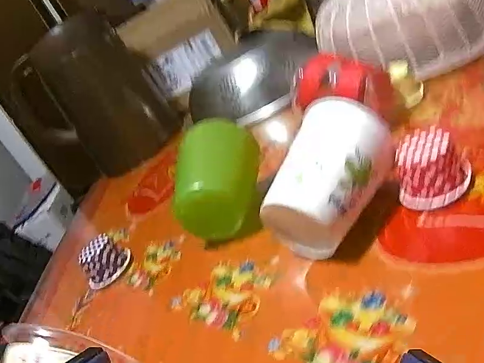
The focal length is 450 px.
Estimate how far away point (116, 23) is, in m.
1.069
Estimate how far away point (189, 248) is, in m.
0.380
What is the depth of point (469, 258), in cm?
21.8
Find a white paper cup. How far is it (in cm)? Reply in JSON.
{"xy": [337, 161], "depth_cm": 25.1}
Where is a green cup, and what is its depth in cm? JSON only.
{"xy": [219, 156], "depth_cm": 33.9}
